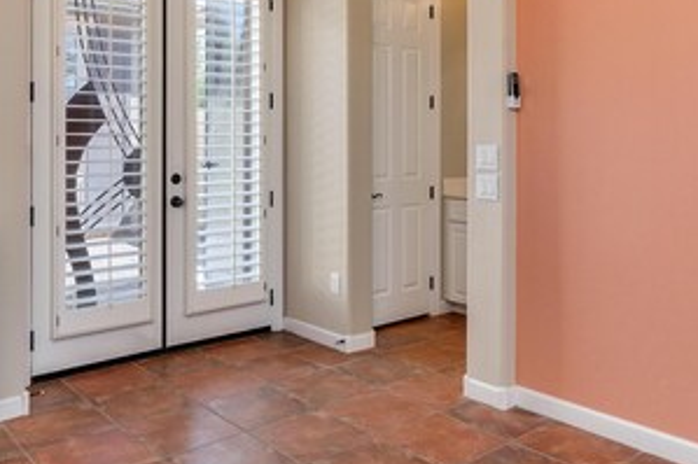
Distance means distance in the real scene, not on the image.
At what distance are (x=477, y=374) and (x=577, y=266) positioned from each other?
778 mm

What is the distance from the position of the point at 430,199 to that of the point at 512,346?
177cm

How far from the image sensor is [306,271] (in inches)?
182

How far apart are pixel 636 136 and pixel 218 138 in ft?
7.98

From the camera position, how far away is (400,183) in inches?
192

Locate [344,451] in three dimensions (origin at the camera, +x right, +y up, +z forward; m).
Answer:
(-0.02, -0.89, 3.10)

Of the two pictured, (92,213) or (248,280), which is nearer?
(92,213)

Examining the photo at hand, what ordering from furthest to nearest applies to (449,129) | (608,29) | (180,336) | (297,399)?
(449,129) > (180,336) > (297,399) > (608,29)

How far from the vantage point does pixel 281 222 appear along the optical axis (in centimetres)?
471

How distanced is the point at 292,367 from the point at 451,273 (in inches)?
64.9

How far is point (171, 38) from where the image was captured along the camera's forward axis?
4.01 m

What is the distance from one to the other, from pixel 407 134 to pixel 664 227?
2233 millimetres

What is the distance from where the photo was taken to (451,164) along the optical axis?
545 centimetres

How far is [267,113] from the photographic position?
454 cm

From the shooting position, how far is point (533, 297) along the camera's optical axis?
344 centimetres

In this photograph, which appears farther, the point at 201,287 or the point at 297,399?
the point at 201,287

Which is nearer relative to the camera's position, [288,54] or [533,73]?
[533,73]

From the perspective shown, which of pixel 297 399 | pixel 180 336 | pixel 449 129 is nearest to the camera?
pixel 297 399

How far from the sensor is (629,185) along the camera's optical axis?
304 centimetres

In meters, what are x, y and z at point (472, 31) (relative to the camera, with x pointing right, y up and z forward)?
(0.61, 1.00, 3.39)

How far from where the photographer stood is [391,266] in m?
4.91

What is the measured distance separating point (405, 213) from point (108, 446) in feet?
8.27

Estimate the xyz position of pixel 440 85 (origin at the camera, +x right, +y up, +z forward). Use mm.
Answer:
(672, 1097, 5129)
